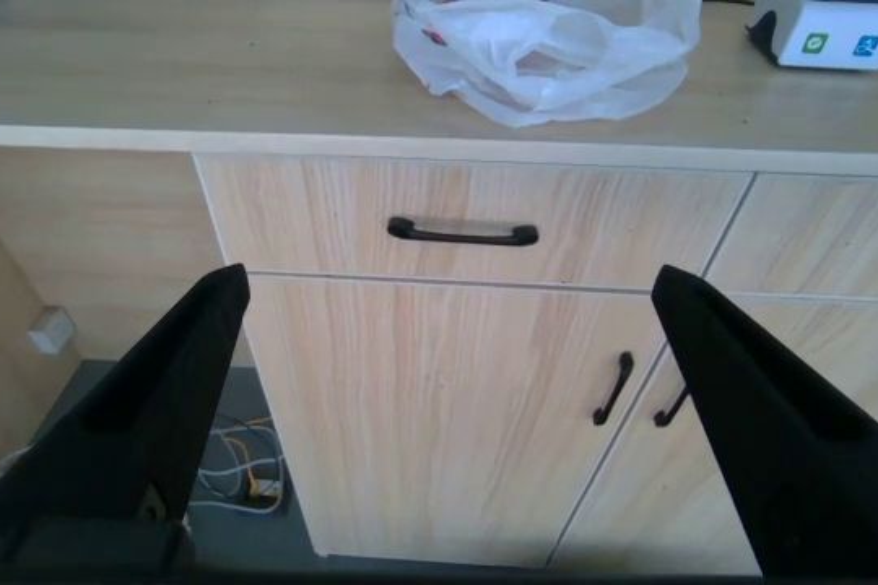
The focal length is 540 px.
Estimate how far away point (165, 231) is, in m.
1.10
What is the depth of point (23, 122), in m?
0.42
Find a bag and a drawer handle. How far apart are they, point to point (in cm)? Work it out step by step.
Bag: pixel (563, 59), depth ≈ 38.7 cm
Drawer handle: pixel (522, 236), depth ≈ 45.8 cm
Difference across the image ≈ 12.1 cm
Depth difference = 45.8 − 38.7 = 7.1 cm
Distance = √(difference across the image² + depth difference²) = √(12.1² + 7.1²) = 14.0 cm
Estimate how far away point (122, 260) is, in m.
1.17
